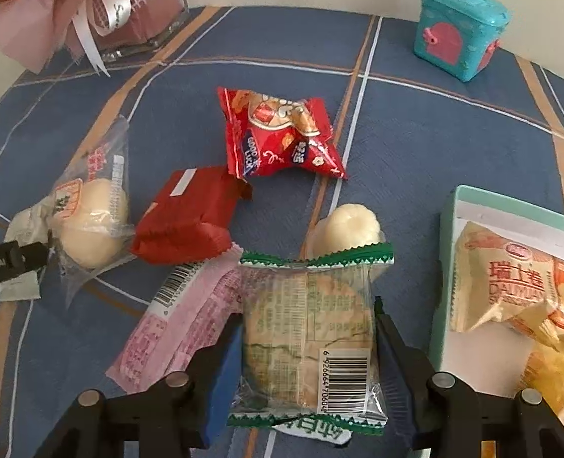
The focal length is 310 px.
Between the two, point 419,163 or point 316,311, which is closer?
point 316,311

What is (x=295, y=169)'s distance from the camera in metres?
0.204

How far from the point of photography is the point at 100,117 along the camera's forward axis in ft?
0.845

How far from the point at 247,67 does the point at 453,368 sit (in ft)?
0.943

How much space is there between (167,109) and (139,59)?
0.135 metres

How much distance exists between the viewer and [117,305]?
0.564 feet

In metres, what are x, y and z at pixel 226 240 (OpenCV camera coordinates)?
(-0.026, 0.005, 0.146)

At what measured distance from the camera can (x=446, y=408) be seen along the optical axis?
2.32 inches

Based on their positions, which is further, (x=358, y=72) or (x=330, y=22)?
(x=330, y=22)

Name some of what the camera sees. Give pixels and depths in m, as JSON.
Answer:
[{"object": "teal-rimmed tray", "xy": [553, 221], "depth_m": 0.145}, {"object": "pink packet", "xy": [172, 327], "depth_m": 0.130}, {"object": "green-edged biscuit pack", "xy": [308, 337], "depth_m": 0.103}]

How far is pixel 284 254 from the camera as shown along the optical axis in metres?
0.178

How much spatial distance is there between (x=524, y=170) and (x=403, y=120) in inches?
4.27

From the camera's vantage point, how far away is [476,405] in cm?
5.6

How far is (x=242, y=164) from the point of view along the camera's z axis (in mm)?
165

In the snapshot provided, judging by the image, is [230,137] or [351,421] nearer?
[351,421]

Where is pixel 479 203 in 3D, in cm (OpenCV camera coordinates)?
(11.6, -1.6, 15.6)

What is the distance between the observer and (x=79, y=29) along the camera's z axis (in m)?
0.212

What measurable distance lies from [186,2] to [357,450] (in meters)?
0.522
